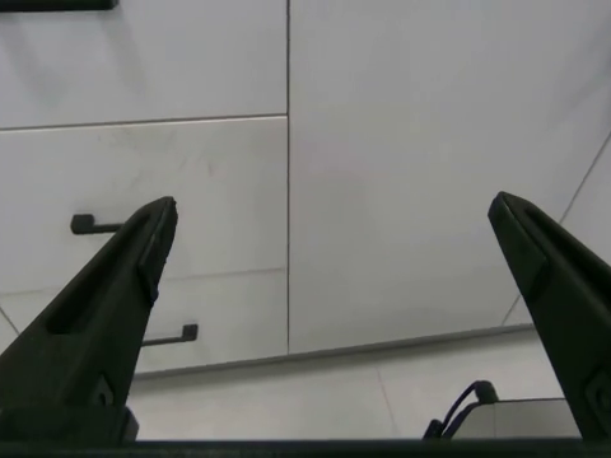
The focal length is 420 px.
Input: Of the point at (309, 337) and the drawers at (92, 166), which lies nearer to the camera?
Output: drawers at (92, 166)
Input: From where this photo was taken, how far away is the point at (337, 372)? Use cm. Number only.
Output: 77.7
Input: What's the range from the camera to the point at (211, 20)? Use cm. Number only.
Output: 35.6
